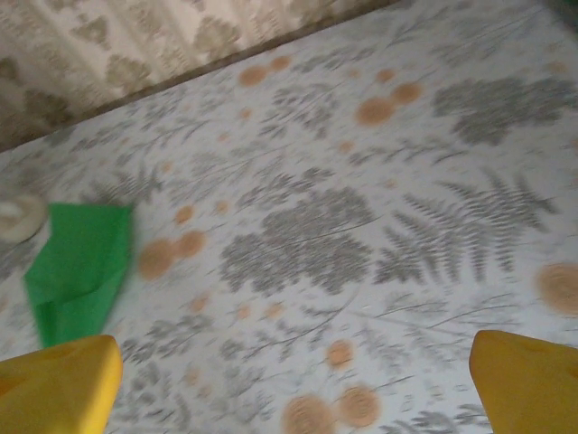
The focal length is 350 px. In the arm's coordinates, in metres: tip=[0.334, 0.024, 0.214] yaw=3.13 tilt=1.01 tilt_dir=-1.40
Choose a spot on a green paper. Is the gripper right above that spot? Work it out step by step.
Green paper: at (73, 280)
Spot straight below the gripper: (370, 399)
Offset right in the image ≈ -0.292 m
Offset up in the image ≈ 0.121 m
Image right, in the arm's axes = (cos(yaw), sin(yaw)) = (cos(3.13), sin(3.13)) = (-1.000, 0.012)
Image up, in the arm's axes = (-sin(yaw), cos(yaw)) = (-0.012, -1.000)
Move = offset right × image right + offset up × image up = -0.292 × (-1.000, 0.012) + 0.121 × (-0.012, -1.000) = (0.291, -0.125) m
New position = tip + move = (0.334, 0.024) + (0.291, -0.125) = (0.625, -0.101) m
Distance to move = √(0.291² + (-0.125)²) = 0.317 m
Lined up (within 0.02 m)? 0.317 ≥ 0.02, so no
